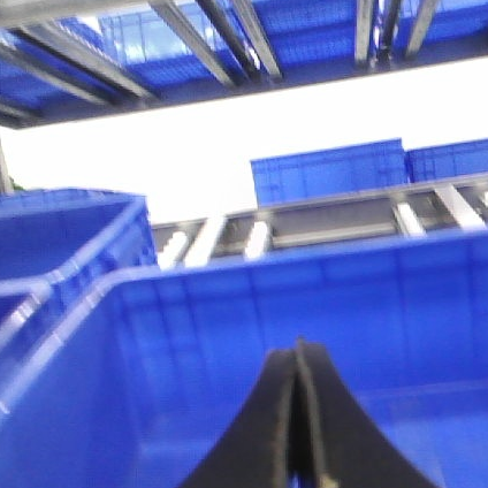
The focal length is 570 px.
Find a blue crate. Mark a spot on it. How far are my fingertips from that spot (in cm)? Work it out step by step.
Where the fingertips would meet: pixel (299, 389), depth: about 11.7 cm
Blue crate: pixel (366, 166), depth: about 157.6 cm
Forward = object depth - fingertip depth = 157.6 - 11.7 = 145.9 cm
Right of the fingertips: about 22.3 cm
Down from the fingertips: about -22.1 cm
Distance = sqrt(forward^2 + right^2 + down^2) = sqrt(145.9^2 + 22.3^2 + (-22.1)^2) = 149.2 cm
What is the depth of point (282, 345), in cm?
55.9
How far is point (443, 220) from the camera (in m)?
1.156
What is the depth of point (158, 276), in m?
0.543
